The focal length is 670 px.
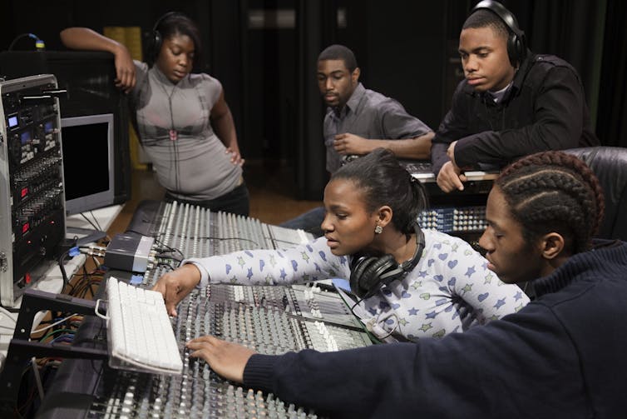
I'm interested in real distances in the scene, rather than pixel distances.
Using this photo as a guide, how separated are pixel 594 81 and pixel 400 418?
14.9ft

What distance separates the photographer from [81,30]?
258 centimetres

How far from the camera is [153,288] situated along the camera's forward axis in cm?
142

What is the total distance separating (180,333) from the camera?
4.21ft

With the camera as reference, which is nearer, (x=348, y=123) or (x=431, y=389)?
(x=431, y=389)

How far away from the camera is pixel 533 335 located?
39.1 inches

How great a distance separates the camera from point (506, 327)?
3.38ft

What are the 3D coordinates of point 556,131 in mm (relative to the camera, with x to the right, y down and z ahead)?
(787, -253, 2166)

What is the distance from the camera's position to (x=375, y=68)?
5.90m

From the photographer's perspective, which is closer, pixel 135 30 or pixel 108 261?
pixel 108 261

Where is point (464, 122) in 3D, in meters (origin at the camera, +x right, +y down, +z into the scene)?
(0.58, -0.33, 2.56)

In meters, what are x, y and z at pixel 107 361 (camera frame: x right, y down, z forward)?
(-0.34, 0.25, 1.10)

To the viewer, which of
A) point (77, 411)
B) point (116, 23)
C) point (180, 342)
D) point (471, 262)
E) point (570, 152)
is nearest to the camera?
point (77, 411)

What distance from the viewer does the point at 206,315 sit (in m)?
1.40

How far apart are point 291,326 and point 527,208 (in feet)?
1.81

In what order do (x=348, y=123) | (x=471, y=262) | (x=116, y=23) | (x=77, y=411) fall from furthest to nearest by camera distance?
(x=116, y=23) > (x=348, y=123) > (x=471, y=262) > (x=77, y=411)

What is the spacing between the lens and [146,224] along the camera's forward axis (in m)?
2.03

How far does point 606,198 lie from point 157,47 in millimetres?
1730

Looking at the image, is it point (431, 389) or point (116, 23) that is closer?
point (431, 389)

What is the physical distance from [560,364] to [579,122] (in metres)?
1.44

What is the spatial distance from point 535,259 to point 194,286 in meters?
0.73

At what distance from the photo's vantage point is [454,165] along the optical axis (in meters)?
2.20

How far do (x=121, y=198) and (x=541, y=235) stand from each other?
1685 millimetres
